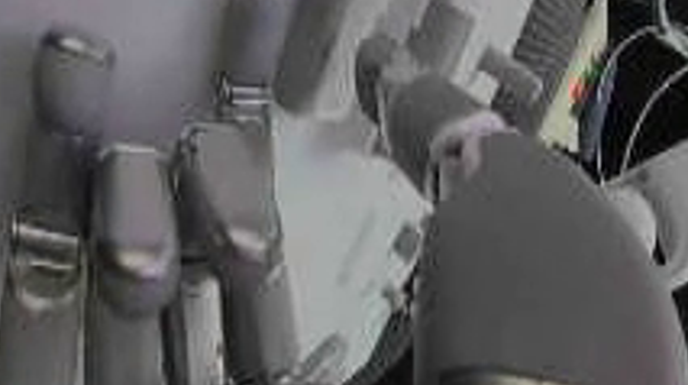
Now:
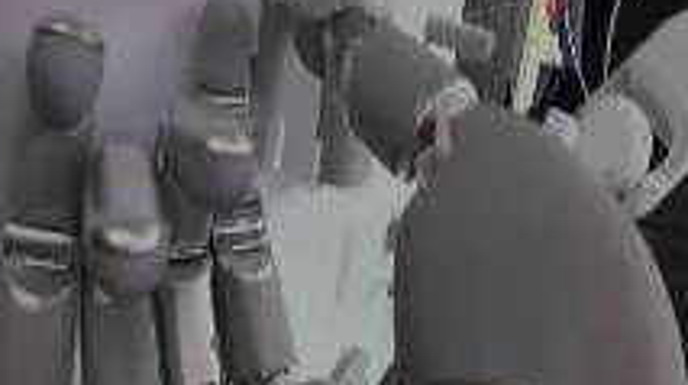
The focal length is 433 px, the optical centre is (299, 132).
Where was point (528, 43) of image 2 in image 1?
[547, 118]
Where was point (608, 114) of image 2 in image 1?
[620, 204]
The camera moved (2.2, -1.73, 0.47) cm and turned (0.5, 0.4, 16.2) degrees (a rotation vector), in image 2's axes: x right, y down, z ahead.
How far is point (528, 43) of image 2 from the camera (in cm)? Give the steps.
Match in image 1: (547, 118)
Lens distortion: too large to triangulate
Depth ≈ 114.1 cm
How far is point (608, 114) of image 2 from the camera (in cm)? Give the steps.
Match in image 1: (620, 204)
Lens distortion: too large to triangulate
Depth ≈ 38.4 cm
